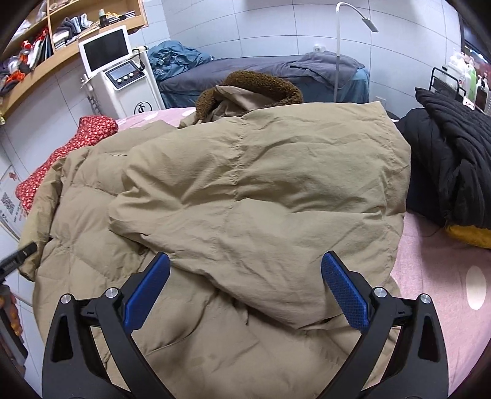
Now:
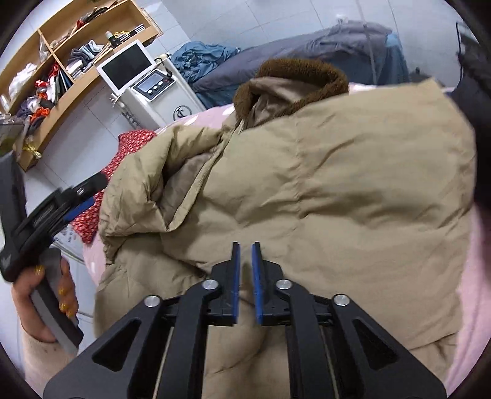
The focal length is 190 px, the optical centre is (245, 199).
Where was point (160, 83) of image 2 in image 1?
[131, 74]
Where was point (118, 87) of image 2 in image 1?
[92, 69]
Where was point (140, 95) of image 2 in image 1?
[109, 82]
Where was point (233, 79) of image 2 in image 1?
[198, 85]
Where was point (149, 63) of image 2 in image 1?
[126, 53]
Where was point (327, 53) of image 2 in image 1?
[294, 76]
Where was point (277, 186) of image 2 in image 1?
[219, 173]
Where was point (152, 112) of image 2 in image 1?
[116, 101]
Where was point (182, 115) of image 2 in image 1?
[142, 111]
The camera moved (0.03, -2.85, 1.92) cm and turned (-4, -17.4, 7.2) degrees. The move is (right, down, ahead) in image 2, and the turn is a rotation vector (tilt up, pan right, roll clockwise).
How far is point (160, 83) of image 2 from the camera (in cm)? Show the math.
In image 1: (131, 74)
Lens distortion: too large to triangulate
Depth ≈ 90.9 cm
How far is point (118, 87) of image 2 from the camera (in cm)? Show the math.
In image 1: (92, 69)
Lens distortion: too large to triangulate
Depth ≈ 86.5 cm
